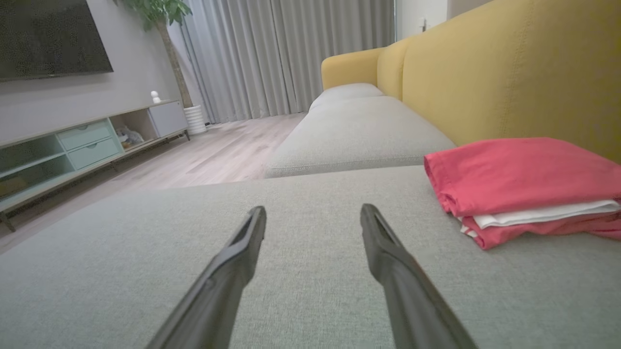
the point at (x=541, y=219) camera distance - 0.225 meters
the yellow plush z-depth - not in the image
TV cabinet (x, y) - (x=72, y=145)
